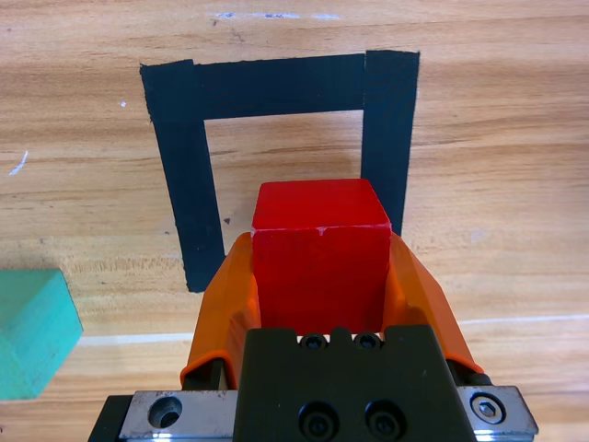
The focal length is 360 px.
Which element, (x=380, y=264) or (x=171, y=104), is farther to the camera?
(x=171, y=104)

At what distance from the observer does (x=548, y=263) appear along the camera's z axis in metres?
0.174

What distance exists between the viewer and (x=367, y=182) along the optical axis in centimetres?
13.1

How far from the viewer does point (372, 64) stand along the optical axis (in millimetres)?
133

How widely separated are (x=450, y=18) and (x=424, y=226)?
0.271 feet

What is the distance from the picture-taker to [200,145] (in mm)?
146

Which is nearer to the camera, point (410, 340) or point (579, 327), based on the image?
point (410, 340)

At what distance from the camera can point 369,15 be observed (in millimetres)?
125

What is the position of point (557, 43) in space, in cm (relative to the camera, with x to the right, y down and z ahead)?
(9.5, -6.5, 13.0)

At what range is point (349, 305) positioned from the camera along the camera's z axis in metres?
0.115

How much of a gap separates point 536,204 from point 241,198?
0.130 metres

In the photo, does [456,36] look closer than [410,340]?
No

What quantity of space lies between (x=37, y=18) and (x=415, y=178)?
0.152 meters

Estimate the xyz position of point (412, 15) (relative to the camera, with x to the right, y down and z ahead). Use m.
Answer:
(0.042, -0.073, 0.125)

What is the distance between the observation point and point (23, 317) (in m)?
0.147

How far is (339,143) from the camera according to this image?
146 mm

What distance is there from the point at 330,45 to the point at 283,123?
0.107 ft

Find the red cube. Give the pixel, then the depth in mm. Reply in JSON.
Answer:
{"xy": [321, 262], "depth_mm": 109}
